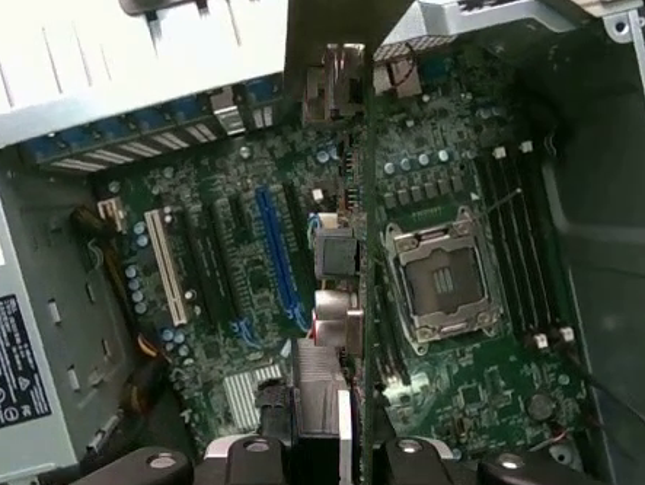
- How far does the camera sit from point <575, 460>? No need to be exact.
- ~47 centimetres
- How far away from the viewer does the motherboard seen at <261, 245> sit? No need to be exact.
- ~43 centimetres
- Depth of point <162, 25> from the viewer? No need to be exact.
- ~43 centimetres
- how far away is point <449, 407> from the camera in this shot
No need to be exact.
- ~45 centimetres
- How far does point <275, 273> lie from the point of view of this shot? No need to be exact.
- ~43 centimetres
